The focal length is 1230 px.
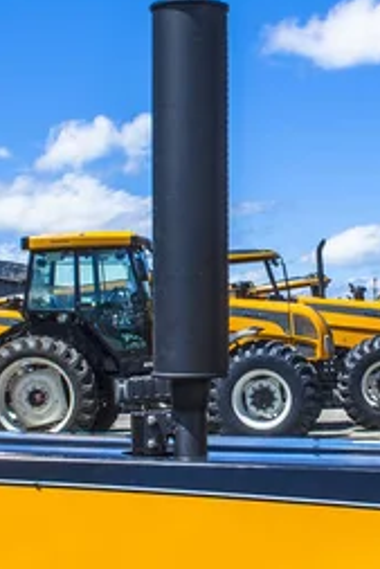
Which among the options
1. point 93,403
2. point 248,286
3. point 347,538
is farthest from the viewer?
point 248,286

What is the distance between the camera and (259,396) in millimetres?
12688

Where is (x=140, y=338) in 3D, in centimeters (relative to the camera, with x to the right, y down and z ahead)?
(-52, 58, 1316)

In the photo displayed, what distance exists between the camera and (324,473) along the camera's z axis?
199 centimetres

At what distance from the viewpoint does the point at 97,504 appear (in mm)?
1987

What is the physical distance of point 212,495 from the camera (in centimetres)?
197

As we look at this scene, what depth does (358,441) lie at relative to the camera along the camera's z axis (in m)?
2.51

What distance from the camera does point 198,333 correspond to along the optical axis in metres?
2.02

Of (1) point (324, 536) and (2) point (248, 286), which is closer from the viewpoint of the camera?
(1) point (324, 536)

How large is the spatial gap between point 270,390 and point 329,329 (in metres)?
2.26

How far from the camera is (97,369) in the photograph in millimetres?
12954

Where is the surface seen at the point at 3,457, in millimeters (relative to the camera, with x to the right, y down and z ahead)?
(-307, 287, 2061)

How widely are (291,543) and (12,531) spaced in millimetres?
449

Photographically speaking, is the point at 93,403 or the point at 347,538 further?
the point at 93,403

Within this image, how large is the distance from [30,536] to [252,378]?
10.8 m

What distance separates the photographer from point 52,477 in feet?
6.62

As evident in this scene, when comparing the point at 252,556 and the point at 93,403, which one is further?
the point at 93,403

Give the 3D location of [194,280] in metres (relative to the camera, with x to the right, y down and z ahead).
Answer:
(0.01, -0.01, 2.00)

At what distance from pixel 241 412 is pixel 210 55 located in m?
10.8

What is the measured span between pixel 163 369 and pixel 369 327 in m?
13.2

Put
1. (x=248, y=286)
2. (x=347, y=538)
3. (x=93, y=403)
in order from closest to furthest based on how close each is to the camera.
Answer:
(x=347, y=538) < (x=93, y=403) < (x=248, y=286)

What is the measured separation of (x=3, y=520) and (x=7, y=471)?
8 cm

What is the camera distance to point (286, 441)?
96.3 inches
